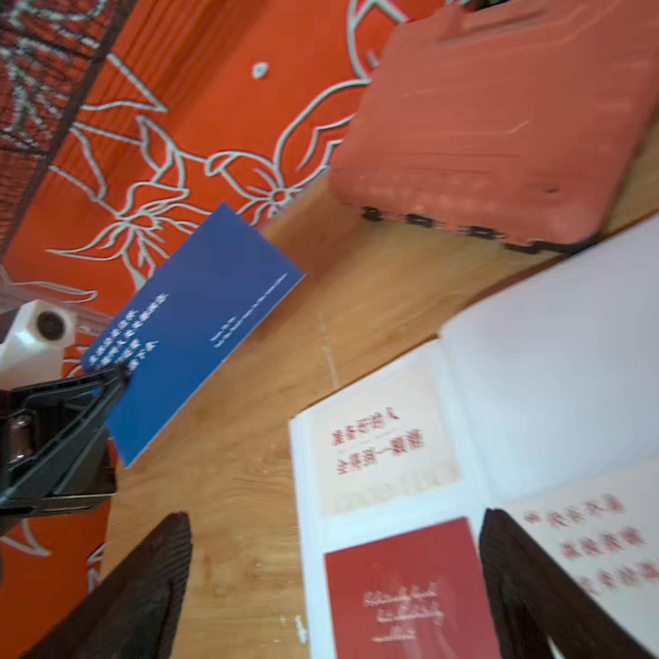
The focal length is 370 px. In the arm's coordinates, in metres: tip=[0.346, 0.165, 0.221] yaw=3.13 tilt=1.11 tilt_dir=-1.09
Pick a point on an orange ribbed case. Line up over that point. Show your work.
Orange ribbed case: at (511, 99)
Spot straight below the gripper: (561, 525)
Error right in the image: about 0.038 m (measured parallel to the ground, though from here the point appears left of the landing spot)
Error up in the image: about 0.277 m
Image right, in the arm's axes = (cos(yaw), sin(yaw)) = (cos(3.13), sin(3.13)) = (-1.000, 0.012)
Image up, in the arm's axes = (-sin(yaw), cos(yaw)) = (-0.012, -1.000)
Move = error right * image right + error up * image up = 0.038 * (-1.000, 0.012) + 0.277 * (-0.012, -1.000) = (-0.041, -0.277) m
New position = tip + move = (0.346, 0.165) + (-0.041, -0.277) = (0.305, -0.112) m
Length of the move = sqrt((-0.041)^2 + (-0.277)^2) = 0.280 m
Lined up before the move (within 0.02 m)? 0.280 >= 0.02, so no
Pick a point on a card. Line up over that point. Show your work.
Card: at (222, 282)
Spot straight below the gripper: (561, 525)
Error right in the image: about -0.133 m
Error up in the image: about 0.134 m
Image right, in the arm's axes = (cos(yaw), sin(yaw)) = (cos(3.13), sin(3.13)) = (-1.000, 0.012)
Image up, in the arm's axes = (-sin(yaw), cos(yaw)) = (-0.012, -1.000)
Move = error right * image right + error up * image up = -0.133 * (-1.000, 0.012) + 0.134 * (-0.012, -1.000) = (0.131, -0.136) m
New position = tip + move = (0.346, 0.165) + (0.131, -0.136) = (0.477, 0.029) m
Length of the move = sqrt(0.131^2 + (-0.136)^2) = 0.189 m
Lined up before the move (within 0.02 m)? 0.189 >= 0.02, so no
